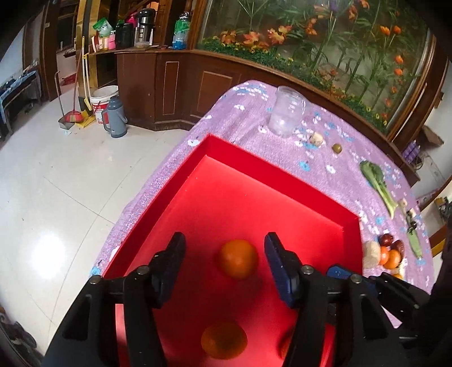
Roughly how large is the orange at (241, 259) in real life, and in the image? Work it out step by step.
Real span ≈ 3.2 cm
Edges: (218, 259), (258, 259)
Apparent span = 258 - 218 = 40 px
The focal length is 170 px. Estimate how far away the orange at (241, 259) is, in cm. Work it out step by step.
Depth = focal length · real span / apparent span = 170 · 3.2 / 40 = 13.6 cm
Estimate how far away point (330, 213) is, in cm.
20.6
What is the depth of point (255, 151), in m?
0.27
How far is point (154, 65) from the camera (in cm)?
93.4
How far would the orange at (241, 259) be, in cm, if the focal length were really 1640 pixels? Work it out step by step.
Depth = focal length · real span / apparent span = 1640 · 3.2 / 40 = 131.2 cm
